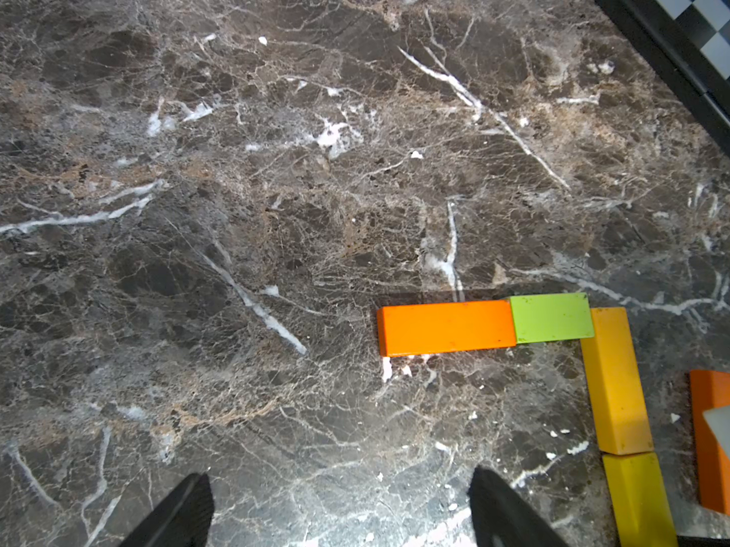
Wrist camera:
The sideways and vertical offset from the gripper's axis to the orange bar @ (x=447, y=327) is 71 mm to the right and 27 mm down.
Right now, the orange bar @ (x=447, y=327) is 142 mm from the gripper tips.
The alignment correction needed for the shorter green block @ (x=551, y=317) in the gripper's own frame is 145 mm to the right and 29 mm down.
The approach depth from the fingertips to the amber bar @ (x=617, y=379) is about 117 mm.
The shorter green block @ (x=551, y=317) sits 200 mm from the gripper's fingertips.
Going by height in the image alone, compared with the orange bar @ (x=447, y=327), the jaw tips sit lower.
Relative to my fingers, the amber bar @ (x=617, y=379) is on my right.
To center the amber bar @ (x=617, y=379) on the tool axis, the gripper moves 190 mm to the right and 64 mm down.
